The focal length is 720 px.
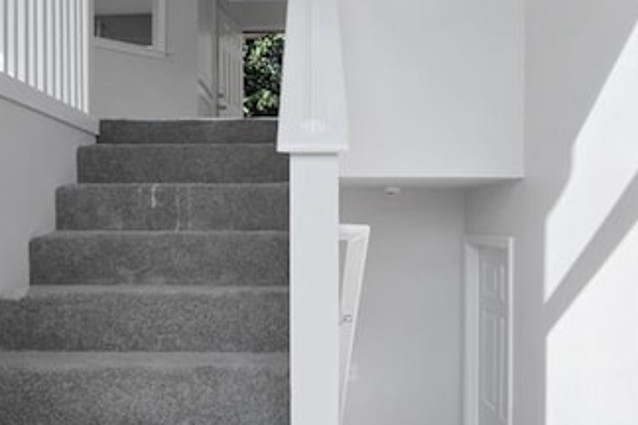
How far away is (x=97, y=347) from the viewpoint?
231cm

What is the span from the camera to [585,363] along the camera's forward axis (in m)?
2.54

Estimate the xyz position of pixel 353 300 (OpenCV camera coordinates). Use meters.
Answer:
(0.10, 0.25, 2.07)

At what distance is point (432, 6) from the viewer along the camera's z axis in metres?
3.46

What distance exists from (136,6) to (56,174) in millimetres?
3061

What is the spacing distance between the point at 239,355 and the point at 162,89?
143 inches

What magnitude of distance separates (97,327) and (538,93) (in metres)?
2.11

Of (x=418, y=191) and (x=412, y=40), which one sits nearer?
(x=412, y=40)

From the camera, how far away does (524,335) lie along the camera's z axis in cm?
335

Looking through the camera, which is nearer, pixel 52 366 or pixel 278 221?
pixel 52 366

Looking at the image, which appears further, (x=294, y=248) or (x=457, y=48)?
(x=457, y=48)

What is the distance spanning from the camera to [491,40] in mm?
3482

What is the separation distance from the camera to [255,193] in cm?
287

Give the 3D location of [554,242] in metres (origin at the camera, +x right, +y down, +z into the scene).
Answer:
(0.96, 0.12, 2.92)

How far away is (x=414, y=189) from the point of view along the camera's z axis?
15.4 feet

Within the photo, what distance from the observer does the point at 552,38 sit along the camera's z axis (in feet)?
9.74

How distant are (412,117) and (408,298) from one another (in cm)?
167

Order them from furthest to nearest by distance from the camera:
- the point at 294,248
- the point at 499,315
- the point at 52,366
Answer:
the point at 499,315, the point at 52,366, the point at 294,248

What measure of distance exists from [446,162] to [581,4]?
44.0 inches

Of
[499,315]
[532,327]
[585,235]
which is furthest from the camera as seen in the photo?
[499,315]

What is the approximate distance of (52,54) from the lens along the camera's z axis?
10.1 ft

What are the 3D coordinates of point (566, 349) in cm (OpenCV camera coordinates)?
(95, 53, 276)

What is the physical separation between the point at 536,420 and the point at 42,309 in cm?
208
